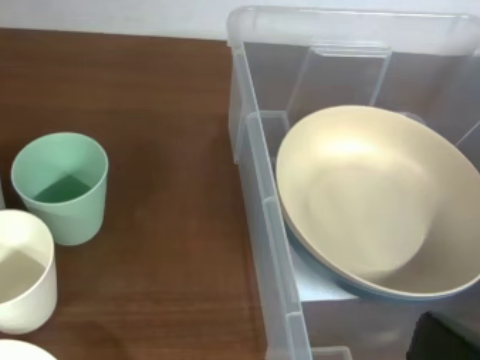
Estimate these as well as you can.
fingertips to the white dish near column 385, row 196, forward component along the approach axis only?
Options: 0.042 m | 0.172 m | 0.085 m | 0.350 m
0.350 m
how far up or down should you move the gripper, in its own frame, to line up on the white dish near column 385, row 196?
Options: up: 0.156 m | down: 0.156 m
down: 0.156 m
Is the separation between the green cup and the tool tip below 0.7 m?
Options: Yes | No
Yes
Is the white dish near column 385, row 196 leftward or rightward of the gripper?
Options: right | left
right
